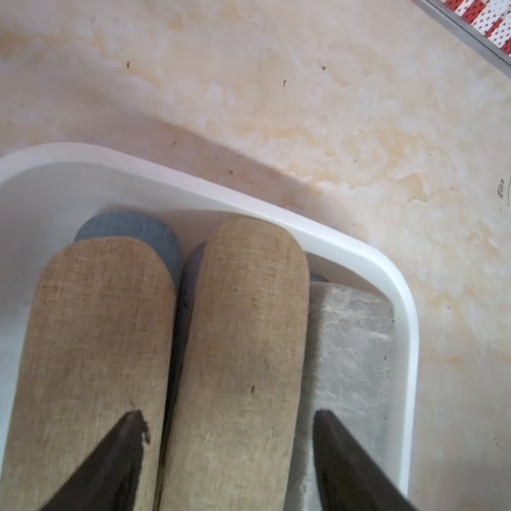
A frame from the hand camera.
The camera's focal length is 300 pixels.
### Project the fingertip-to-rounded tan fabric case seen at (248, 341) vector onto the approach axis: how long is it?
4.2 centimeters

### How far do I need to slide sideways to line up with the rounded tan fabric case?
right: 1.1 centimeters

